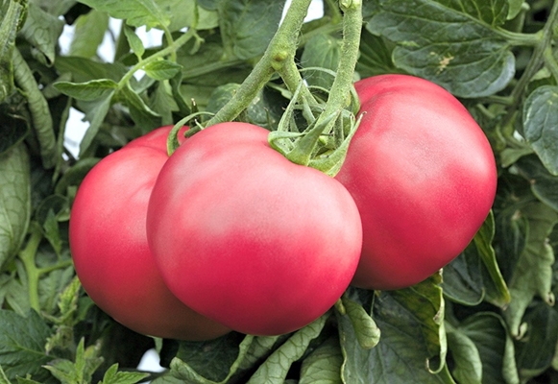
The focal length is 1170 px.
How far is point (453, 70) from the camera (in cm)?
55.8
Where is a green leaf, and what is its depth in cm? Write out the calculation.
Position in the image: (532, 266)
Opposite edges: (517, 336), (545, 205)
Size in the image = √((545 - 517)² + (336 - 205)²) = 134 px
Physical size ≈ 6.9 cm
Distance from the camera = focal length × physical size / size in the image = 1170 × 6.9 / 134 = 60.2 cm
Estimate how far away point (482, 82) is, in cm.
56.1
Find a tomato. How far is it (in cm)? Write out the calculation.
Position in the image: (415, 179)
Opposite edges: (411, 284), (419, 79)
Size in the image = √((419 - 411)² + (284 - 79)²) = 205 px
Physical size ≈ 7.9 cm
Distance from the camera = focal length × physical size / size in the image = 1170 × 7.9 / 205 = 45.1 cm
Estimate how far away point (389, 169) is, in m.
0.44
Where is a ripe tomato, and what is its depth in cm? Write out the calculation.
Position in the image: (251, 232)
Opposite edges: (164, 165), (337, 298)
Size in the image = √((337 - 164)² + (298 - 165)²) = 218 px
Physical size ≈ 7.6 cm
Distance from the camera = focal length × physical size / size in the image = 1170 × 7.6 / 218 = 40.8 cm
